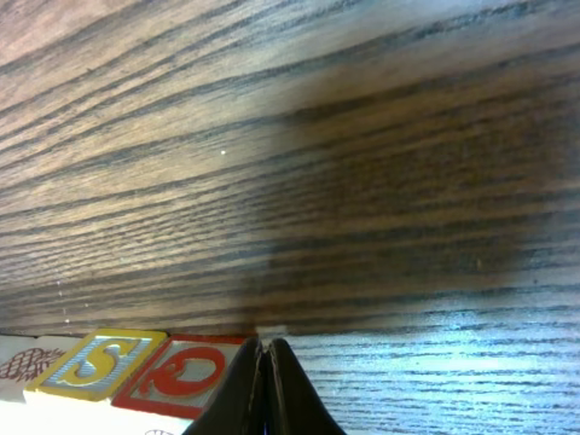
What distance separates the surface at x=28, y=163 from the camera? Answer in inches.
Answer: 4.4 inches.
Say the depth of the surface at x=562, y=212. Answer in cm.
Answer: 7.7 centimetres.
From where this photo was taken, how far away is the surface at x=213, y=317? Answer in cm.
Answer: 11.0 centimetres.
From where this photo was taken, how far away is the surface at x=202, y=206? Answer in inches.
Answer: 3.9 inches.
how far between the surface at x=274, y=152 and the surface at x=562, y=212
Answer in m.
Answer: 0.058 metres.
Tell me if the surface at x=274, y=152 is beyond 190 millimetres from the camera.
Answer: No.
